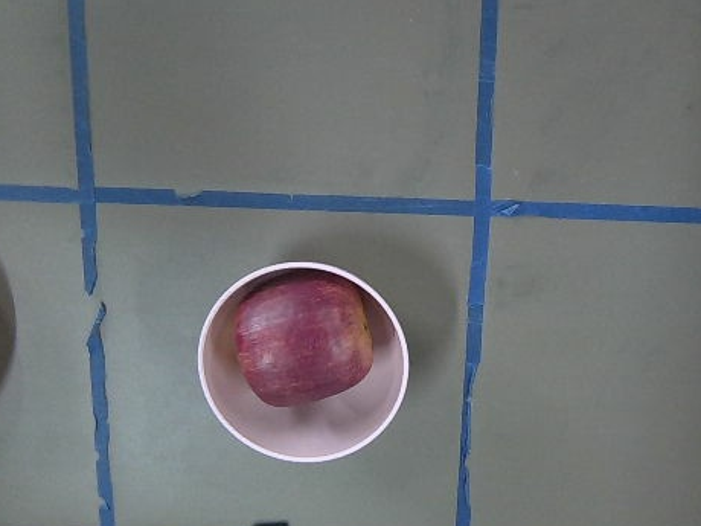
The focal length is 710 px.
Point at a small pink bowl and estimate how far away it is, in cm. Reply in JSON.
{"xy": [329, 429], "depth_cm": 43.5}
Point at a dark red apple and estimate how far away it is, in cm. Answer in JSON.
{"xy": [302, 327], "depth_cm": 38.8}
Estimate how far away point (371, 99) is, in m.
0.422
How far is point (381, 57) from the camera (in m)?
0.417
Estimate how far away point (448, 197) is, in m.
0.436
